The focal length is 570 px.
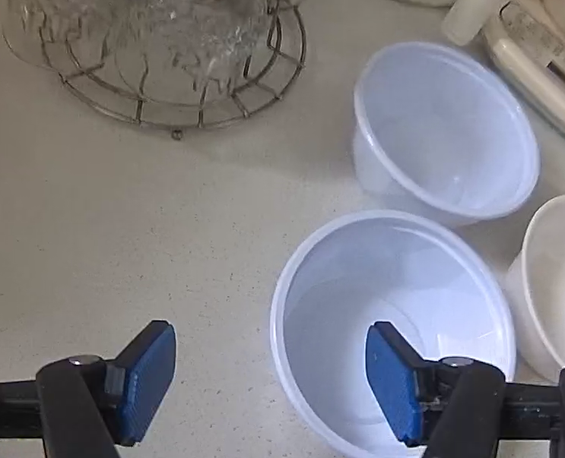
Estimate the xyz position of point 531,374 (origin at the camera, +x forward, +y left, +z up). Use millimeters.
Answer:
(299, -143, -84)

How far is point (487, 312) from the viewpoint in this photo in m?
0.27

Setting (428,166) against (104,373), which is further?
(428,166)

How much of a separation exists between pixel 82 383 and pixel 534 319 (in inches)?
9.17

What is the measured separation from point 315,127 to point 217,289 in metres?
0.12

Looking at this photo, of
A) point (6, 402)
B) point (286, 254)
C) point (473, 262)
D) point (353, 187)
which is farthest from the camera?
point (353, 187)

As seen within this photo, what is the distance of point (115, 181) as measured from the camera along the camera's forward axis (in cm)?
28.9

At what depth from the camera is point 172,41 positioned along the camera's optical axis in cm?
24.5

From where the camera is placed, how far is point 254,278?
287 millimetres

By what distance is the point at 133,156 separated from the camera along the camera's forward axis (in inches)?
11.77

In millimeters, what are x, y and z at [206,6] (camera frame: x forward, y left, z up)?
(239, 34, 99)

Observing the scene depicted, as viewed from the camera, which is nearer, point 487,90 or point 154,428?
point 154,428

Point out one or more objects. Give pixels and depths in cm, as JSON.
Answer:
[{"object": "bare white speckled desk", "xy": [6, 210], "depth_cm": 26.6}]

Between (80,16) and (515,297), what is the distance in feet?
0.85

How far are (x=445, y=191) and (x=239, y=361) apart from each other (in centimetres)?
16.7

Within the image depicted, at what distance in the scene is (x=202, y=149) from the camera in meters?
0.31

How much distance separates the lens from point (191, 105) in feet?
1.04

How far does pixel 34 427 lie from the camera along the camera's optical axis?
0.308ft
